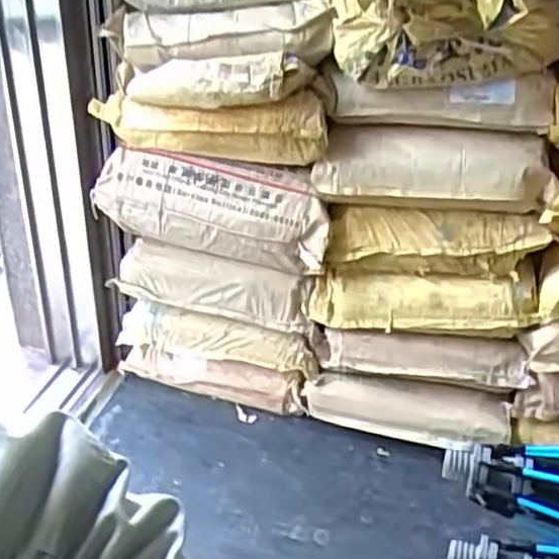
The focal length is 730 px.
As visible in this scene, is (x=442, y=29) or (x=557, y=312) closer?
(x=442, y=29)

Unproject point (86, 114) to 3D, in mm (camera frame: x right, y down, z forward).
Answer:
(-358, -305, 1321)

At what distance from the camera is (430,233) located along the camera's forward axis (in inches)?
51.52

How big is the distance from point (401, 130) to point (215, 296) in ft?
1.616

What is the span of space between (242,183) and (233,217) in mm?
65

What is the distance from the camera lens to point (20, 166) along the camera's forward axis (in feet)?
4.643

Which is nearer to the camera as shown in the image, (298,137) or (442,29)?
(442,29)

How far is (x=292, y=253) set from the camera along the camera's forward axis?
1.348 meters

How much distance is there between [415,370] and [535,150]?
0.466 metres

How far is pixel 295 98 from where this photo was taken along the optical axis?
1220 mm

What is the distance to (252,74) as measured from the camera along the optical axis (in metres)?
1.158

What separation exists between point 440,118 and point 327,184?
8.81 inches

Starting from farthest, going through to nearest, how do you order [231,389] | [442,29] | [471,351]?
1. [231,389]
2. [471,351]
3. [442,29]

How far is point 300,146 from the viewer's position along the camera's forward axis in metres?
1.240

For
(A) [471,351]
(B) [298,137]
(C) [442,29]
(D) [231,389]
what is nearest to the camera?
(C) [442,29]

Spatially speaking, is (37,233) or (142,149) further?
(37,233)

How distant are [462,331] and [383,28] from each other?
0.586 meters

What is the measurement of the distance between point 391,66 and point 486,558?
964 mm

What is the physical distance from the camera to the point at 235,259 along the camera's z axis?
1.413 metres

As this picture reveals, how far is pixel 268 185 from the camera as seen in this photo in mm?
1319

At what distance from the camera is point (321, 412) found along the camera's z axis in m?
1.516

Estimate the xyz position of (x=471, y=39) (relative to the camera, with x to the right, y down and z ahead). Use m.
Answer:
(0.290, -0.362, 1.089)

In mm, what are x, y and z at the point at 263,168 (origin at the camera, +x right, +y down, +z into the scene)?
(-29, -200, 1297)
